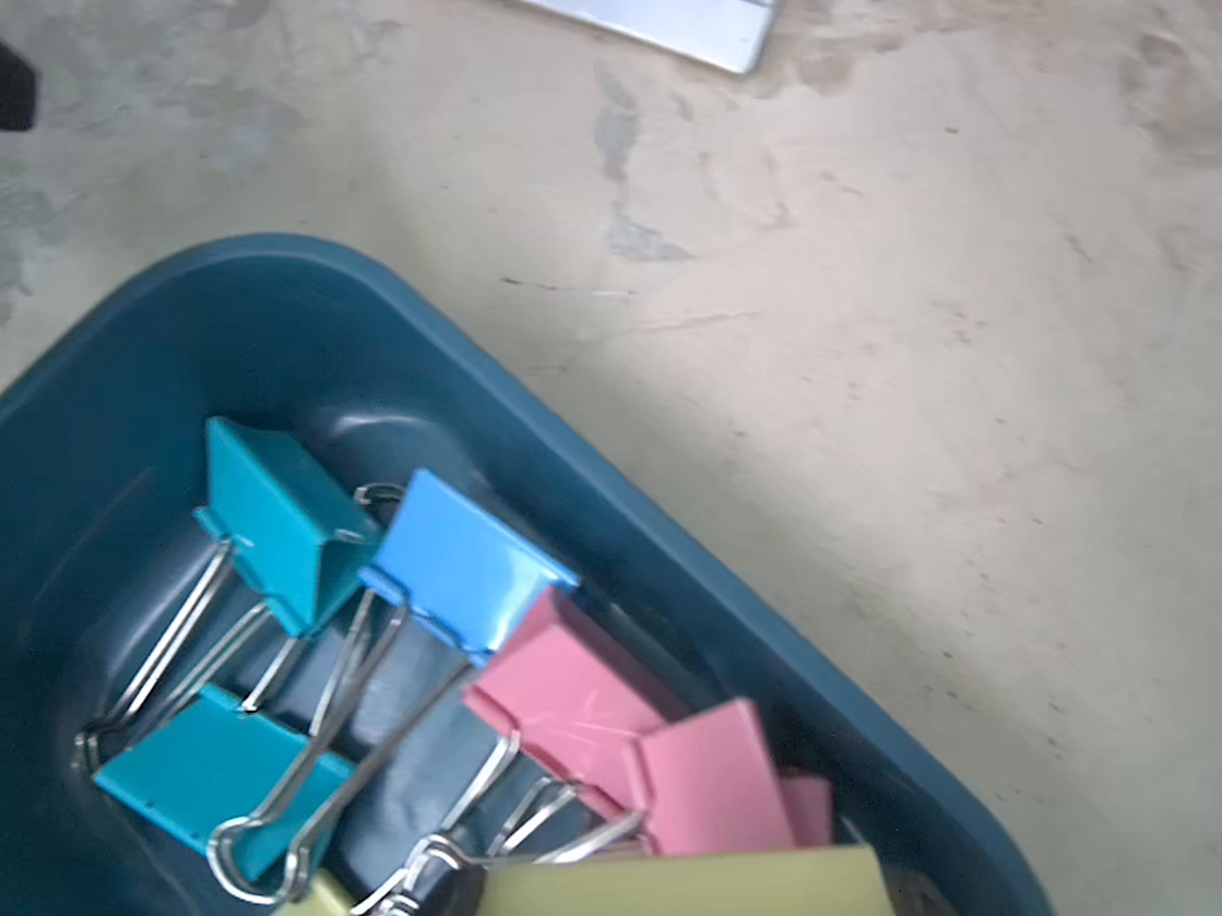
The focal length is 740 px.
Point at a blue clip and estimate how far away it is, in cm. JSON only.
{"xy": [453, 566], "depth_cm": 18.8}
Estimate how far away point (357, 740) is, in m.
0.198
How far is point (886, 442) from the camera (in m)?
0.216
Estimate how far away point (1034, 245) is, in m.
0.228
